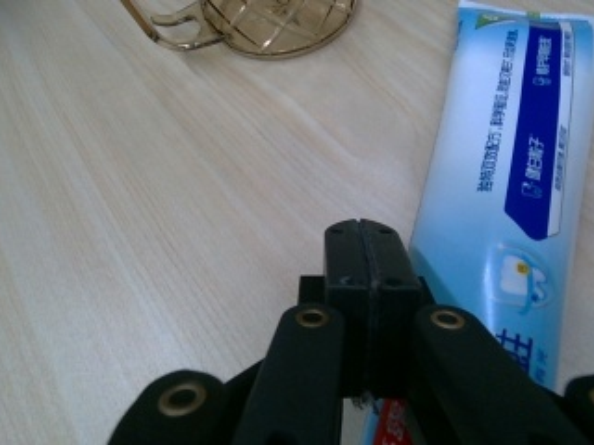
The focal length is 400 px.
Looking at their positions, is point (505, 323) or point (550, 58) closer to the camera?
point (505, 323)

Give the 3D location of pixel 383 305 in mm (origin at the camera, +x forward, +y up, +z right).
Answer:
(74, -15, 16)

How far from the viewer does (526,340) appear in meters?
0.095

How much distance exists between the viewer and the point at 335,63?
172 millimetres

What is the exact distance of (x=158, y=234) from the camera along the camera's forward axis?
148 millimetres

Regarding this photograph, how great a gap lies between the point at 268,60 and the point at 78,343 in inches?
5.27

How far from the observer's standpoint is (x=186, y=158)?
0.162 metres

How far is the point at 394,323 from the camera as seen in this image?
75mm

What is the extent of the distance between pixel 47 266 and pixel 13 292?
1.4cm

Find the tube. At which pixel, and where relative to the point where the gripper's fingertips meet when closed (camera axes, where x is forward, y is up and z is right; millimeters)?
(518, 175), offset (-1, 20, 48)

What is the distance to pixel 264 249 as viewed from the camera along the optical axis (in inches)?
5.44

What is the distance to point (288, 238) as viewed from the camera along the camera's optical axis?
0.138m

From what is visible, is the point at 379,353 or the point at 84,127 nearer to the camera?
the point at 379,353

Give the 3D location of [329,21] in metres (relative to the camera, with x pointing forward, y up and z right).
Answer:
(0.170, 0.086, 0.014)

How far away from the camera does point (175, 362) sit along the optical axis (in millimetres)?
126

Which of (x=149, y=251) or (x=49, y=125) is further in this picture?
(x=49, y=125)

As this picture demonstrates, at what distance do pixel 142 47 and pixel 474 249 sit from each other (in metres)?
0.180

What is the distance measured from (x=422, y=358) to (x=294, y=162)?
0.101m
